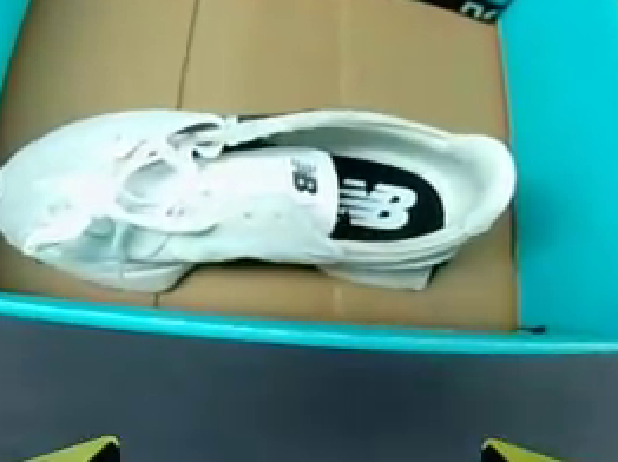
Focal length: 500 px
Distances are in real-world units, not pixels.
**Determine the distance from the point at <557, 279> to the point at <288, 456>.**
214 mm

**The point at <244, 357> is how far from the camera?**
314 mm

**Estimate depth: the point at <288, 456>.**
307 mm

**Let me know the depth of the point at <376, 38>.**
368 mm

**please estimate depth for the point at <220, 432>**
303 mm

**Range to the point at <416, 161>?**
288 mm

